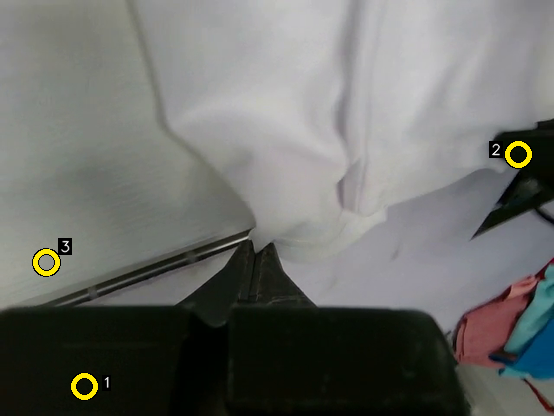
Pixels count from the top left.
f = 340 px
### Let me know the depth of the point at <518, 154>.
7.5 in

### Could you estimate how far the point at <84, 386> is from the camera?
1.2 in

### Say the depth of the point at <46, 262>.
5.9 in

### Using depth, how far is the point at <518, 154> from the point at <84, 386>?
9.0 in

